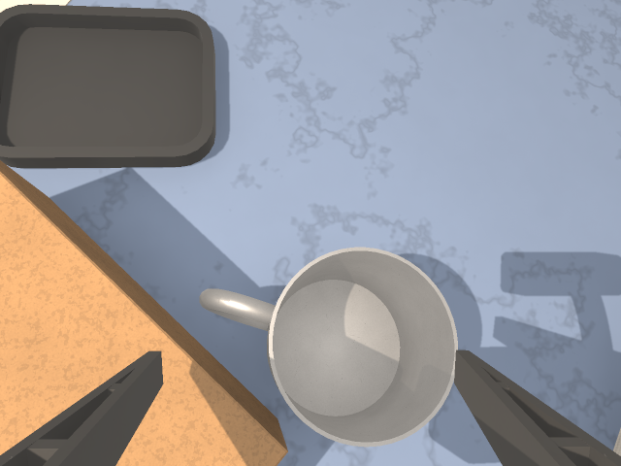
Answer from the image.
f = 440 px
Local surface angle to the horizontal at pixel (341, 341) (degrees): 0°
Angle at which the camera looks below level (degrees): 73°
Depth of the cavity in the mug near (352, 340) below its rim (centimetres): 7.7 cm
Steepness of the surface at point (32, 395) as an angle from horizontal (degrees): 0°
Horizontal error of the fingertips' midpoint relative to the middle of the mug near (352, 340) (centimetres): 3.1 cm
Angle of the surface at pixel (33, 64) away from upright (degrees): 90°
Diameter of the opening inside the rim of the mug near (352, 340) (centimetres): 8.3 cm
